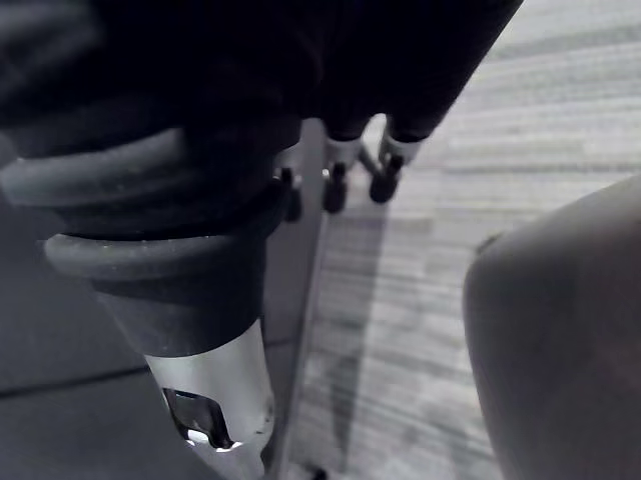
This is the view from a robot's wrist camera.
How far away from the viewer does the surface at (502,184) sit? Around 57.2 cm.
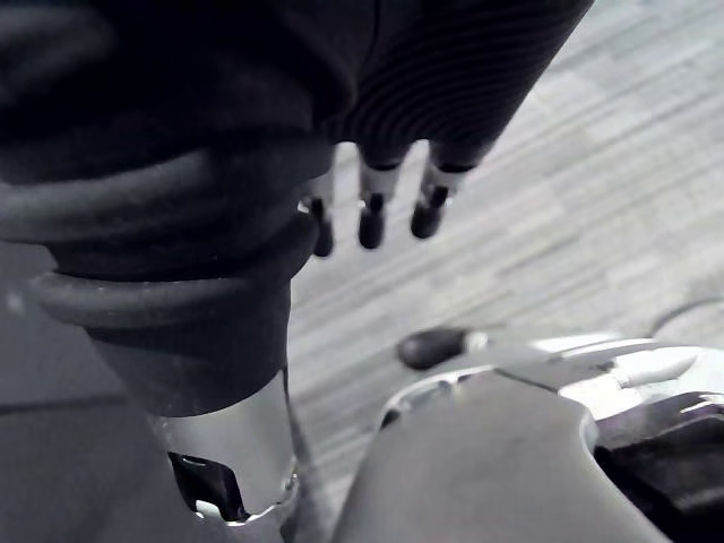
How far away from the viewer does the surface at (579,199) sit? Around 58.9 cm.
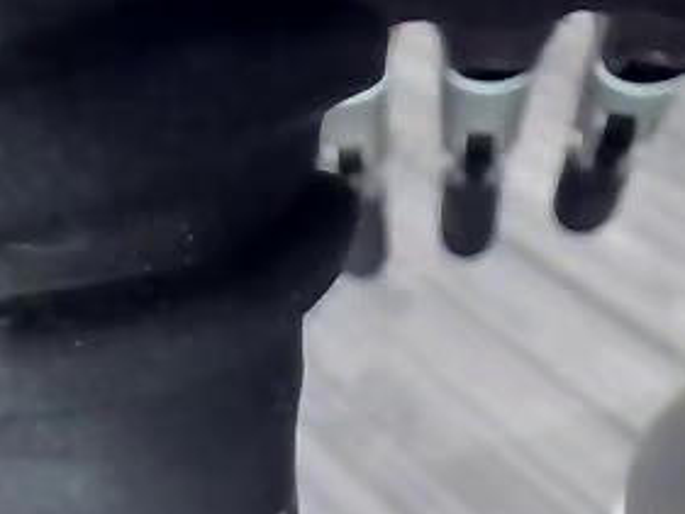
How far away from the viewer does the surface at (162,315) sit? Around 6.1 cm.
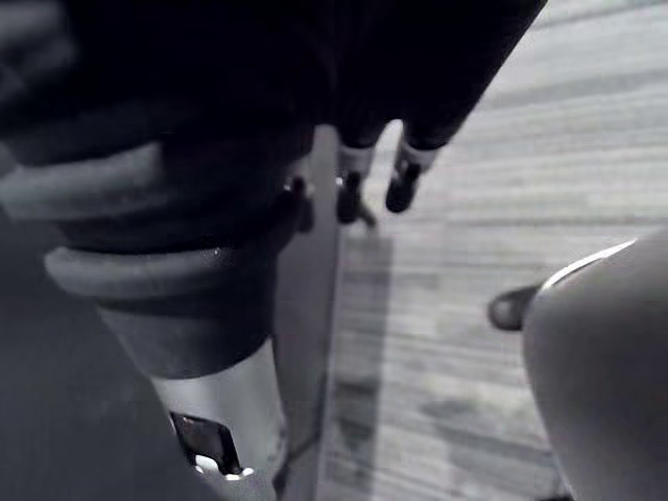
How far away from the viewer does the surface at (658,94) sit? Around 49.1 cm.
